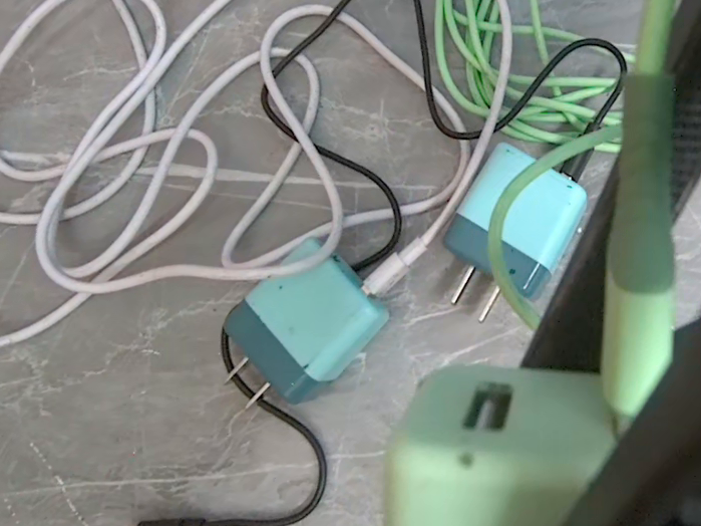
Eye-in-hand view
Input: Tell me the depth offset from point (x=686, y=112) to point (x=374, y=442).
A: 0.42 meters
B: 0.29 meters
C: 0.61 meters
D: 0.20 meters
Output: D
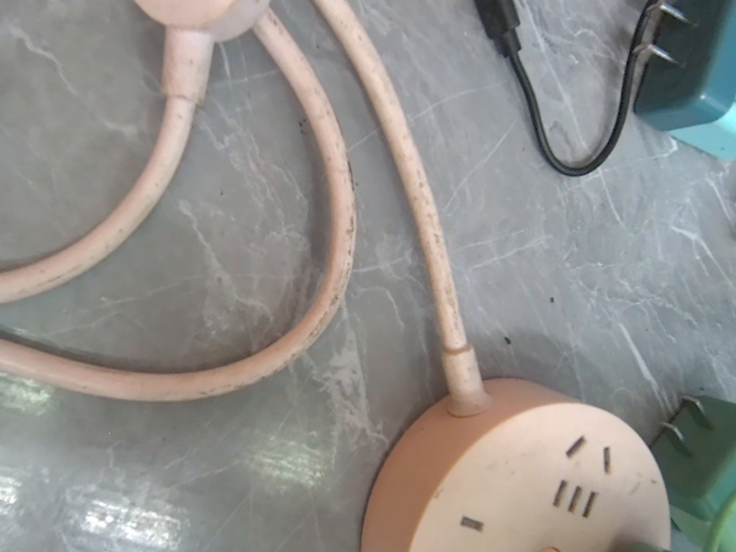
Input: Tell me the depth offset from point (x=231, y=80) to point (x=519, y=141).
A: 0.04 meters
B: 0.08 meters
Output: A
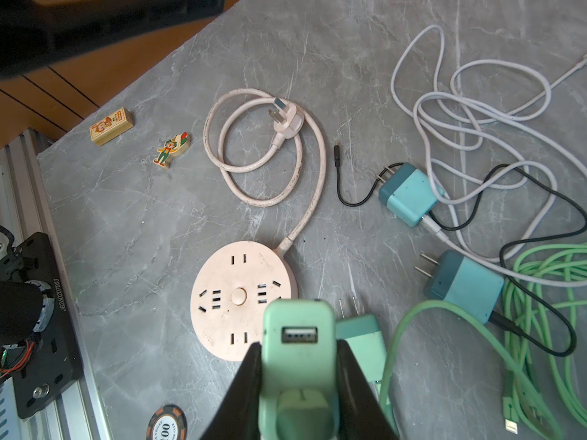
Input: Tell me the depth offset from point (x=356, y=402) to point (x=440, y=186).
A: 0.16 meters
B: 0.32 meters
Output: A
